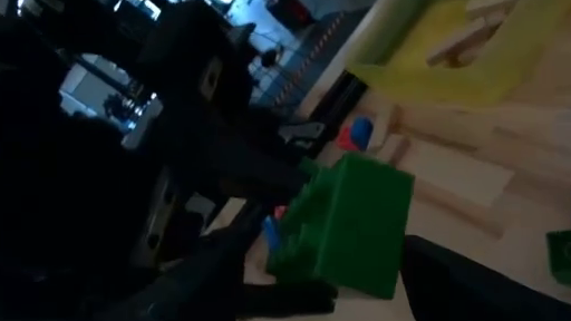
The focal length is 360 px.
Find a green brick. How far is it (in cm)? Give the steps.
Location: (341, 225)
Edge pixels: (330, 282), (353, 153)
Size in pixels = sqrt((353 - 330)**2 + (282 - 153)**2) = 131 px
Real size ~ 3.2 cm
Depth = focal length * real size / size in pixels = 360 * 3.2 / 131 = 8.8 cm
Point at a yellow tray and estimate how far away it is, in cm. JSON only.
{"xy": [421, 15], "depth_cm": 58.4}
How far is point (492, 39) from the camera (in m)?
0.351
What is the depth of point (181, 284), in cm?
7.1
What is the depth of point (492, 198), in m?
0.332
